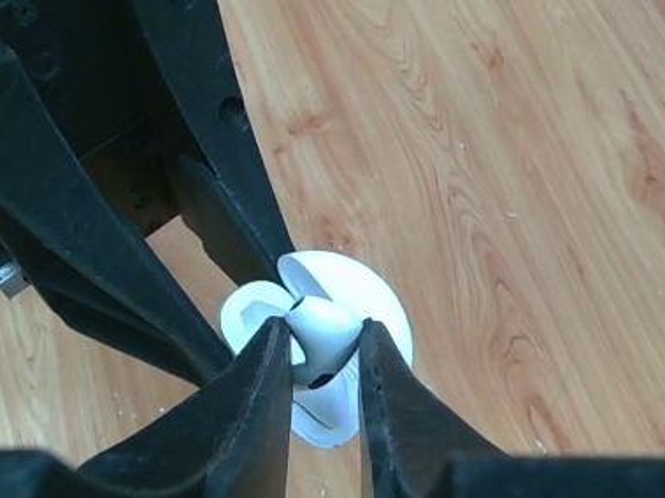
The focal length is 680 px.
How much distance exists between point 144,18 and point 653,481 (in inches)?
5.80

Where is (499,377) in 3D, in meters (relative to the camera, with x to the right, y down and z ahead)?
(0.107, 0.083, 0.435)

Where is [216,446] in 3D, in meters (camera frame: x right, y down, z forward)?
(-0.014, 0.023, 0.082)

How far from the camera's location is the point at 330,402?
16.8cm

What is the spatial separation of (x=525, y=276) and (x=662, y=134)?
0.694 ft

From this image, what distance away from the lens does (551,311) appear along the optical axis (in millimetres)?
466

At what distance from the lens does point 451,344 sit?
1.432 feet

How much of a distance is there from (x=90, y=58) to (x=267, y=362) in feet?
0.310

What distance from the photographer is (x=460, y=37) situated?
56.0 centimetres

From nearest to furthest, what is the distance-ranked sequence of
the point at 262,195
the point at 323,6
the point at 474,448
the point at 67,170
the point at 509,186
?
the point at 474,448
the point at 67,170
the point at 262,195
the point at 509,186
the point at 323,6

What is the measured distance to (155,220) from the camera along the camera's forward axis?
0.726 feet

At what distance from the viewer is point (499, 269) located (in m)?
0.470

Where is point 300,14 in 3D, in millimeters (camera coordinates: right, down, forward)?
(-24, -180, 526)

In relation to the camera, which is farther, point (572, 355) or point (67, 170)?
point (572, 355)

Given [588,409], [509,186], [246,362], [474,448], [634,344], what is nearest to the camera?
[474,448]

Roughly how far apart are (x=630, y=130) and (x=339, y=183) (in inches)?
10.54

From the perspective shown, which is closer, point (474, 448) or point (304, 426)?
point (474, 448)

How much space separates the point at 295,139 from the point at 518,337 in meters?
0.203

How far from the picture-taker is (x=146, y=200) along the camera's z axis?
21.2cm

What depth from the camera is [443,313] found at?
445 mm

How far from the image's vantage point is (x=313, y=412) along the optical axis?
170 mm

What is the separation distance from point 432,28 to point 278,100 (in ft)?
0.519

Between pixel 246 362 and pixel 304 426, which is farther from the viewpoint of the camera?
pixel 304 426
